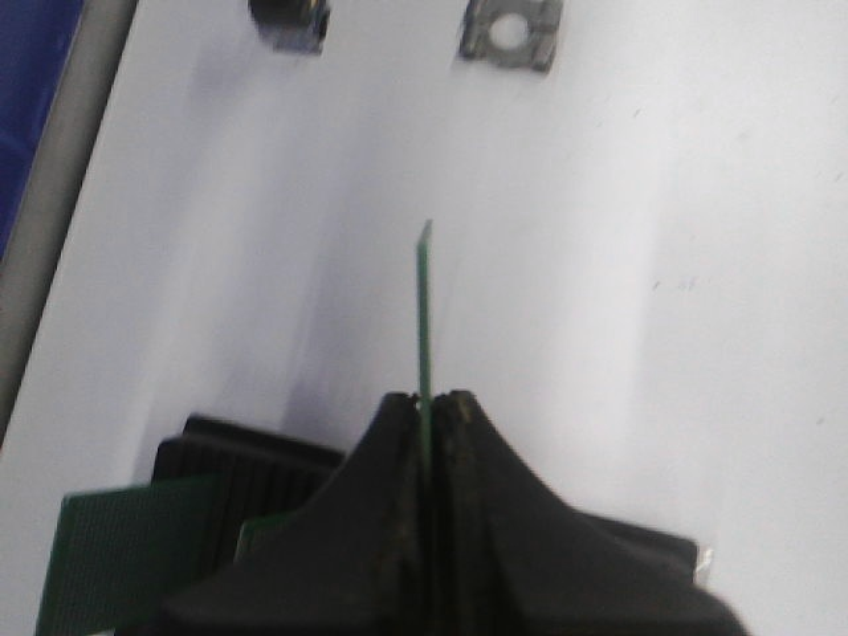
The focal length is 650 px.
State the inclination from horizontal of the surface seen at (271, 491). about 1 deg
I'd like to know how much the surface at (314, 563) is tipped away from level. about 80 deg
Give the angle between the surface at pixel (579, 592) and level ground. about 82 deg
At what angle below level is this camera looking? about 76 deg
